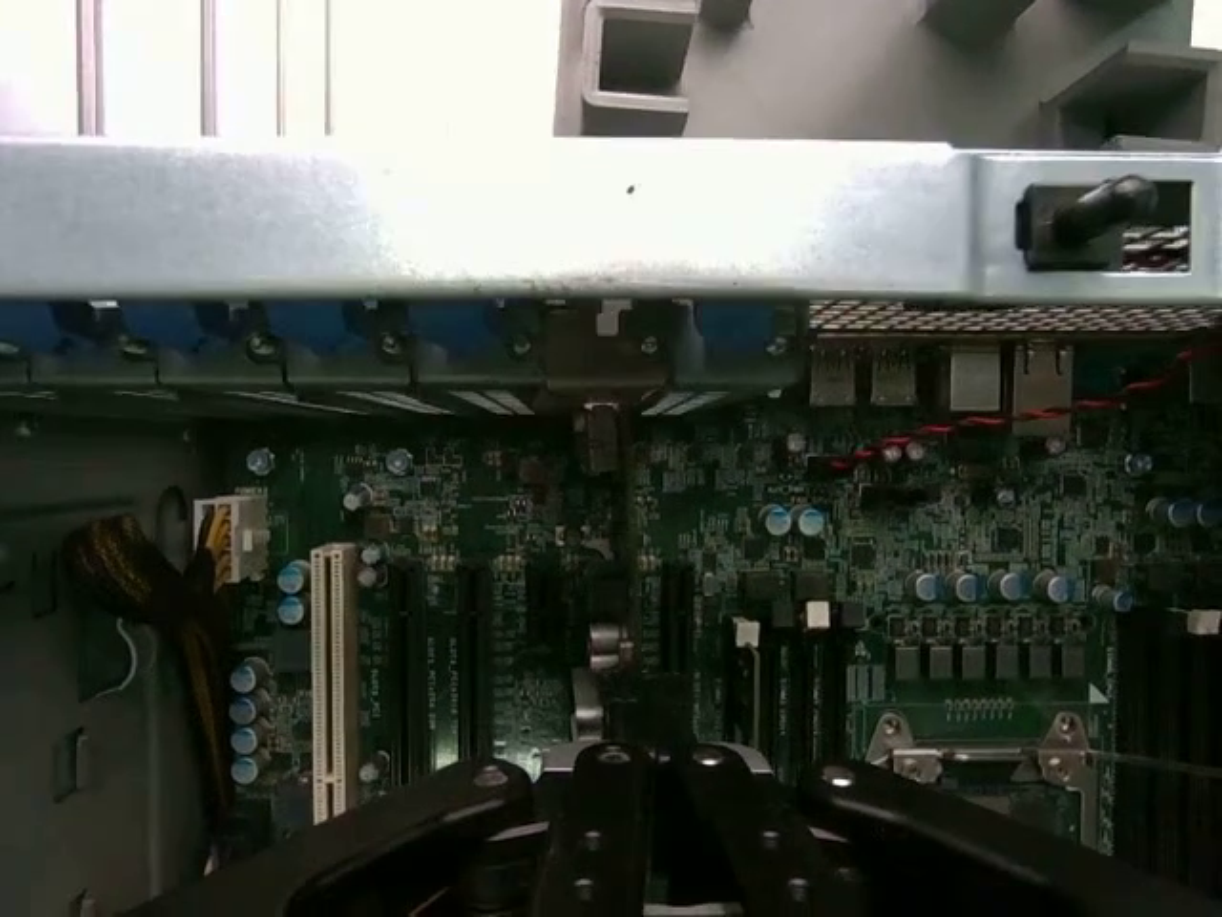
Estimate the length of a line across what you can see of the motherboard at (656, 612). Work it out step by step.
Real size ~ 28.3 cm
Endpoints: (234, 625), (1149, 597)
Size in the image = sqrt((1149 - 234)**2 + (625 - 597)**2) = 915 px
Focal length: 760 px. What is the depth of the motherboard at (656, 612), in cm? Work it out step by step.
Distance = focal length * real size / size in the image = 760 * 28.3 / 915 = 23.5 cm
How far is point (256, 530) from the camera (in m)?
0.214
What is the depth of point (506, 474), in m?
0.228
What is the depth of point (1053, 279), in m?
0.081
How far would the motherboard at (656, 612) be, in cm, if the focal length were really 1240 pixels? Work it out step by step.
Distance = focal length * real size / size in the image = 1240 * 28.3 / 915 = 38.4 cm
